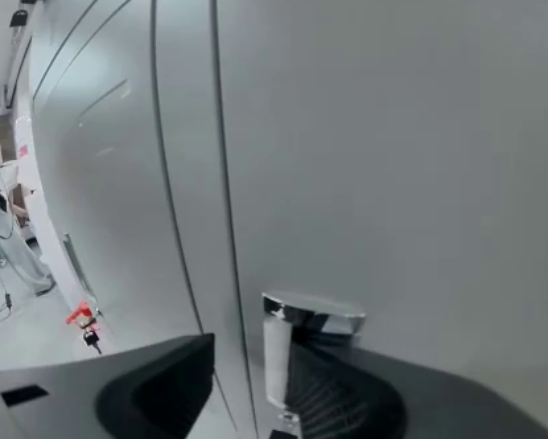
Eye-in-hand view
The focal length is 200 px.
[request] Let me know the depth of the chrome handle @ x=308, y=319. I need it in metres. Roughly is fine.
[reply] About 0.08 m.
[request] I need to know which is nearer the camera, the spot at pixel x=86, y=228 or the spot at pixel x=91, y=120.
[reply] The spot at pixel x=91, y=120.
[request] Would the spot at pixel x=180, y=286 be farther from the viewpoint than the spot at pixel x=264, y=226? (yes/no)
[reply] Yes.
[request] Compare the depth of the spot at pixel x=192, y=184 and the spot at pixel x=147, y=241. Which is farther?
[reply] The spot at pixel x=147, y=241.
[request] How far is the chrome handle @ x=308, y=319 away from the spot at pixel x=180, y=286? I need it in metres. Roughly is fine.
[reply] About 0.07 m.
